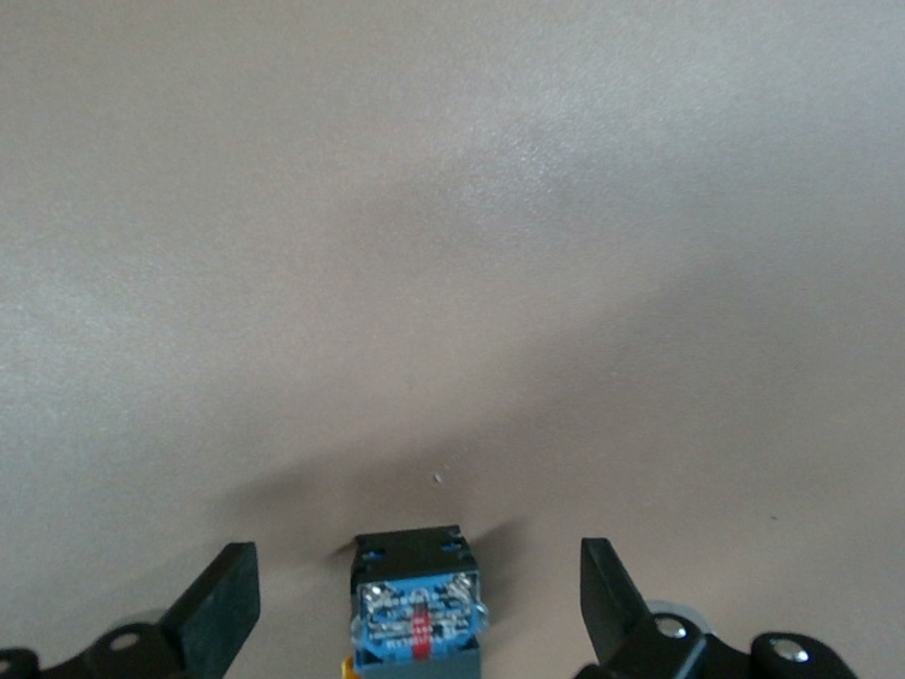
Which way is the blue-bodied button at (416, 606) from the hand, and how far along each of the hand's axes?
Left by 0.001 metres, then down by 0.007 metres, then back by 0.017 metres.
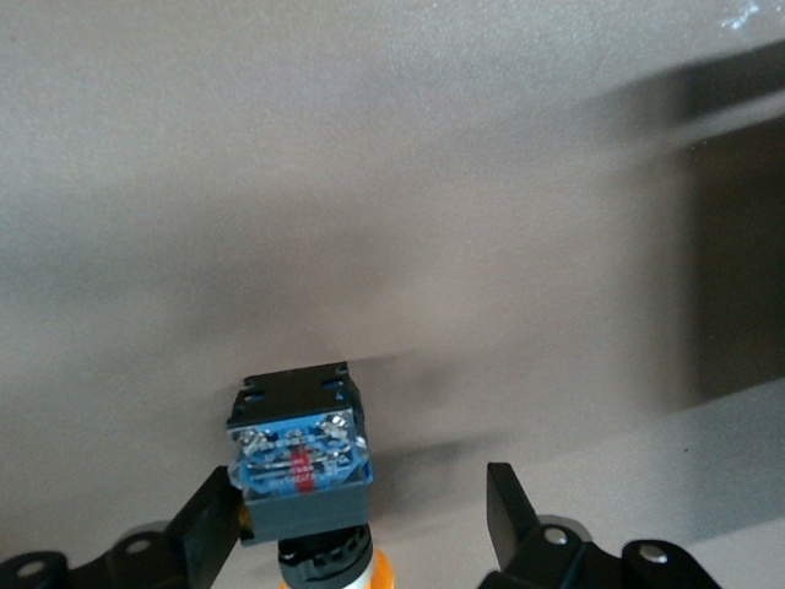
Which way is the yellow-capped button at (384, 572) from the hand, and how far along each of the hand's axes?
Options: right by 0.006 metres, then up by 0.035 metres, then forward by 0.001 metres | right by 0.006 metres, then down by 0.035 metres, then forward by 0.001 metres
right by 0.006 metres, then down by 0.035 metres, then forward by 0.001 metres
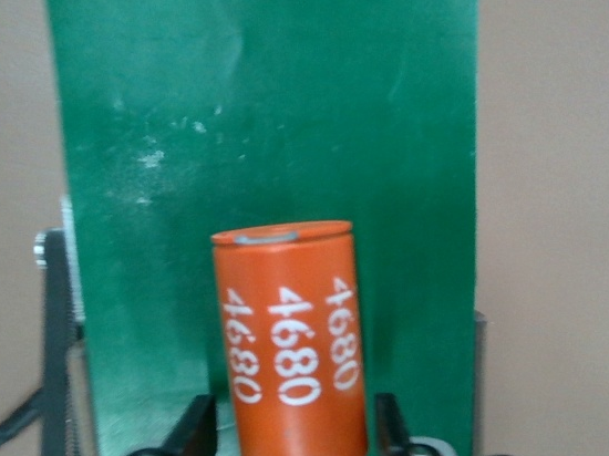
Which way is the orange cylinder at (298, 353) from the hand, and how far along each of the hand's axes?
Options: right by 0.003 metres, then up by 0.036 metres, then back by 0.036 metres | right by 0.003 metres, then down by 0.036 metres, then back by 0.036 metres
right by 0.003 metres, then up by 0.036 metres, then back by 0.036 metres
